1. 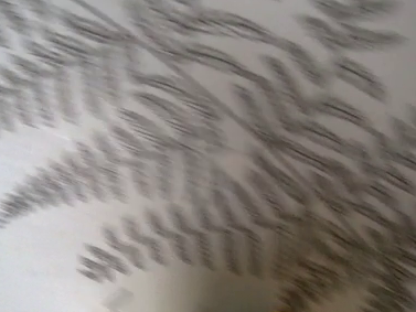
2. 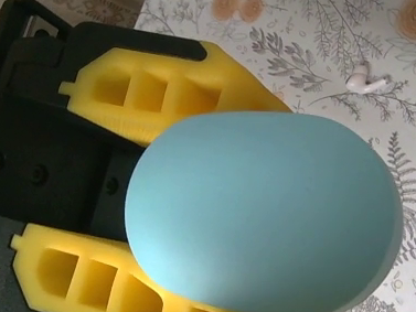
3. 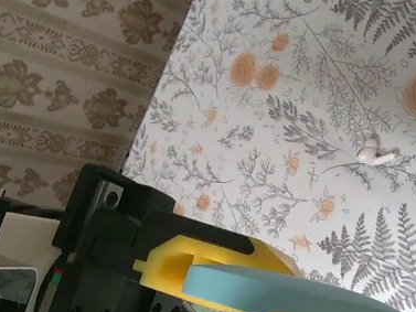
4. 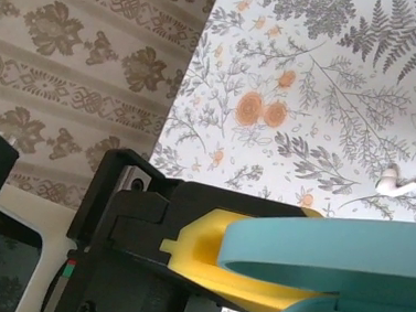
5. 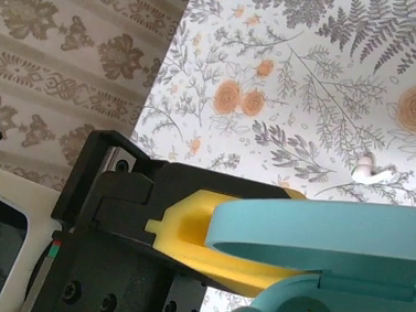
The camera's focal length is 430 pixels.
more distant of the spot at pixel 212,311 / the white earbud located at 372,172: the spot at pixel 212,311
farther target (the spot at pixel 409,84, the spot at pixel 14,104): the spot at pixel 14,104
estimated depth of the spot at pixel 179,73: 22.2 inches
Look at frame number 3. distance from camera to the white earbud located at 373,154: 14.2 inches
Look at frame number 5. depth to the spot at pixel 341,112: 15.2 inches
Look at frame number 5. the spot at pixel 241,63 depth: 19.3 inches
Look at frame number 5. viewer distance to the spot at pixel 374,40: 14.9 inches
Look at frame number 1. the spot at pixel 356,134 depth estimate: 3.3 inches
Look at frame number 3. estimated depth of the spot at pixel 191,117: 22.0 inches
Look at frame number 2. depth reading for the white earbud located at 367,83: 13.8 inches
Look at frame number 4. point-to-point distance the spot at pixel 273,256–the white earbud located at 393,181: 12.0 inches
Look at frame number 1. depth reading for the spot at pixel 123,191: 3.6 inches
